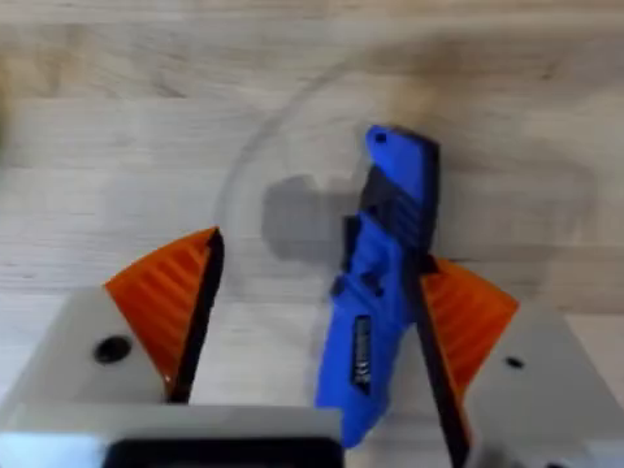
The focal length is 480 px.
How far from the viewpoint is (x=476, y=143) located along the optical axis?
29.5cm

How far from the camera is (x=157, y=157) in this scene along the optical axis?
1.026 ft

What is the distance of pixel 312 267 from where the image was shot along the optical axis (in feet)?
1.049

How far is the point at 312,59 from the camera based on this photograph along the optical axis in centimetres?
29.2

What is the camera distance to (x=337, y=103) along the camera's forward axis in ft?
0.971

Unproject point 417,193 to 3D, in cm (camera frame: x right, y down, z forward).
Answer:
(6.0, -2.3, 26.8)

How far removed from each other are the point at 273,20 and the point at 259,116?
5.8cm

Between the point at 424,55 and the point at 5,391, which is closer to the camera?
the point at 424,55

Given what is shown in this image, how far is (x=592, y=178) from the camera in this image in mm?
293

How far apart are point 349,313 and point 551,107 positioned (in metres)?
0.174

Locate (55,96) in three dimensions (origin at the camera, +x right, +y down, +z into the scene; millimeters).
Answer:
(-169, -90, 310)

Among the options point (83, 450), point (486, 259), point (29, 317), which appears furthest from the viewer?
point (29, 317)

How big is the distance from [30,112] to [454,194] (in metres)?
0.283

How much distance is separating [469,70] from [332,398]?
217mm

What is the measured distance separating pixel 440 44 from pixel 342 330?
181mm

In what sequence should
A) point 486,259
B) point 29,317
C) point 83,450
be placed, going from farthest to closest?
point 29,317 > point 486,259 > point 83,450

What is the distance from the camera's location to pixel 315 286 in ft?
1.057

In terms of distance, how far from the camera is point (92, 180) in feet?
1.047

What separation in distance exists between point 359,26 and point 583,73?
13.5 cm

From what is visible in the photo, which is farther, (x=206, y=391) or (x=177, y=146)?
(x=206, y=391)

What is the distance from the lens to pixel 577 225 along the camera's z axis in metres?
0.300

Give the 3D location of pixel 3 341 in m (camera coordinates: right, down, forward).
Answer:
(-0.227, 0.079, 0.349)
